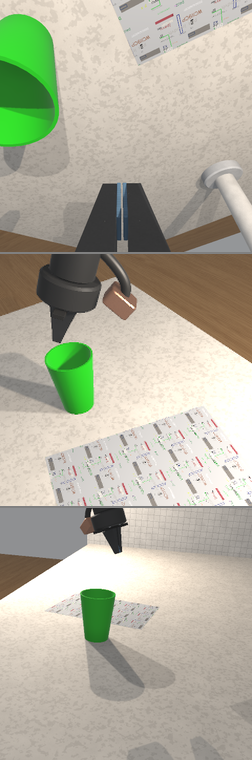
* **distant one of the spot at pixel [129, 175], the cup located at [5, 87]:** spot at pixel [129, 175]
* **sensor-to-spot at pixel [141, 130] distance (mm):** 359
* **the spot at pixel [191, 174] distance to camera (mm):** 488
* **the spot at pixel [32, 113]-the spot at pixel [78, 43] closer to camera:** spot at pixel [32, 113]
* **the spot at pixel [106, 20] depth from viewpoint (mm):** 229
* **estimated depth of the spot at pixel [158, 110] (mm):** 334
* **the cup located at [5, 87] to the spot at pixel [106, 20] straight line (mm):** 127
